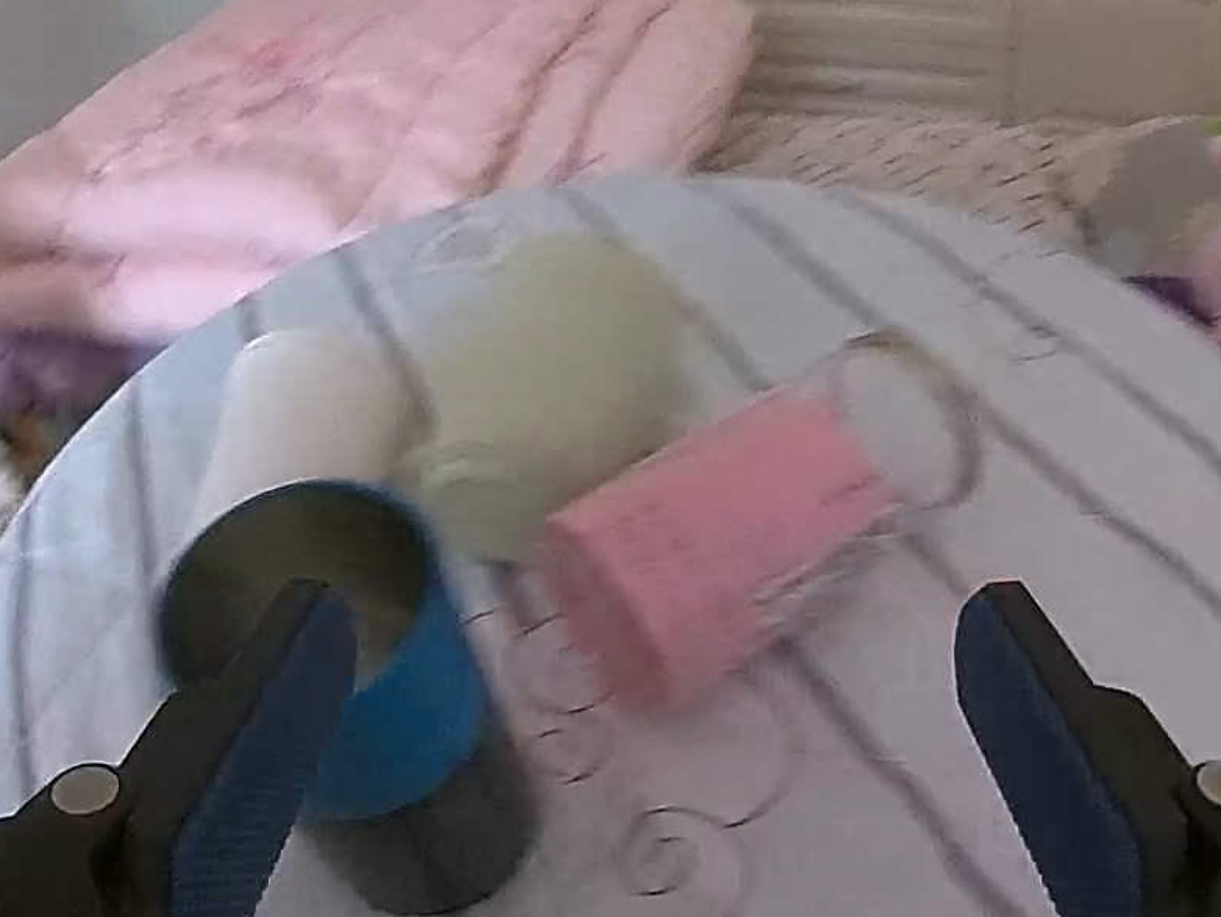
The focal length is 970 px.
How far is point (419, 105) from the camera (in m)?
1.124
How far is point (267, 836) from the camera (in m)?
0.082
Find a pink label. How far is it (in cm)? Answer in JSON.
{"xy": [664, 561], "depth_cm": 24.7}
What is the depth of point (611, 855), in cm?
23.4
